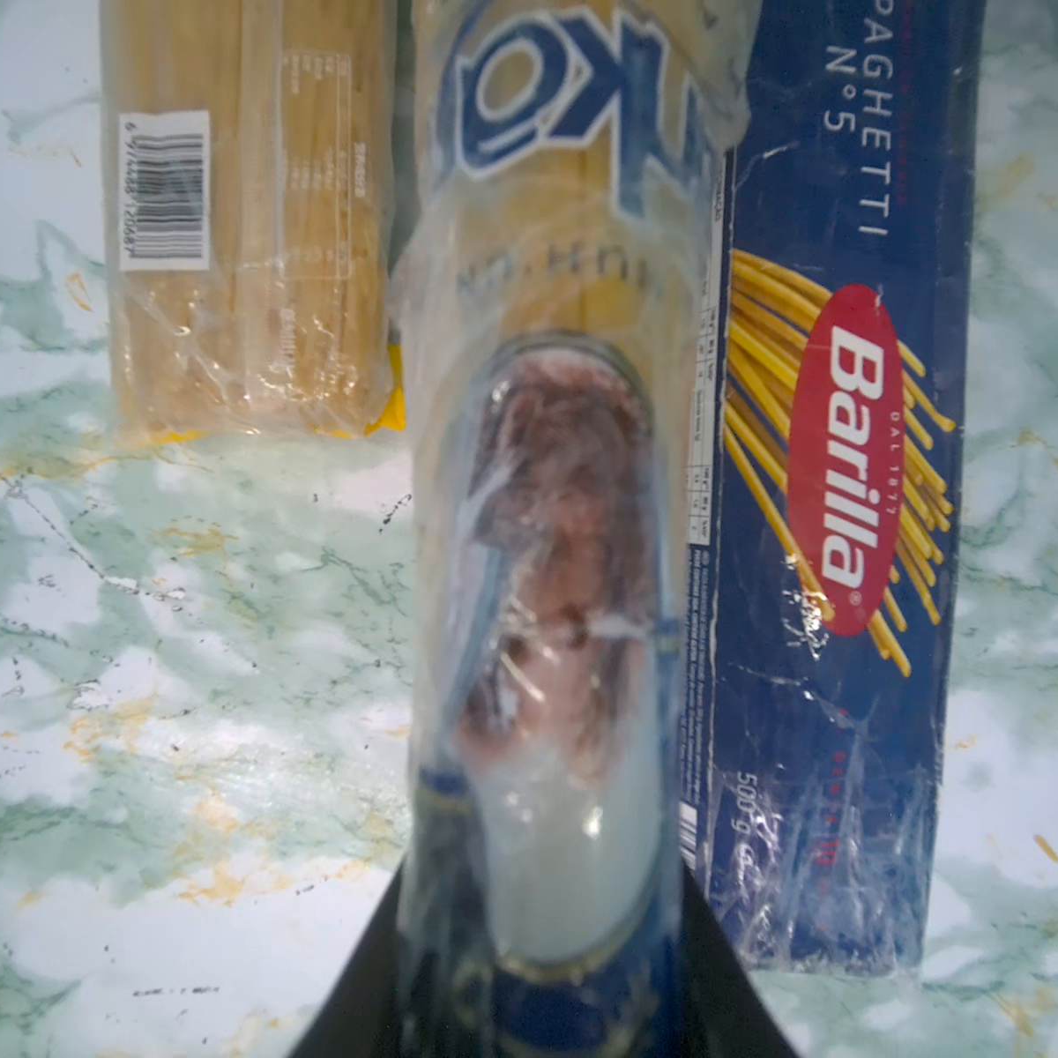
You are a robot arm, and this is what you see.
<question>Listing them left to right as the camera sees them, which should I name first, the dark blue Barilla spaghetti pack or the barcode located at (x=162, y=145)?</question>
<answer>the barcode</answer>
<question>Pulling a blind down over this picture from the top, which disappears first: the dark blue Barilla spaghetti pack or the barcode?</question>
<answer>the barcode</answer>
<question>Would it be wrong to deny that the barcode is to the left of the dark blue Barilla spaghetti pack, from the camera's perspective?</question>
<answer>yes</answer>
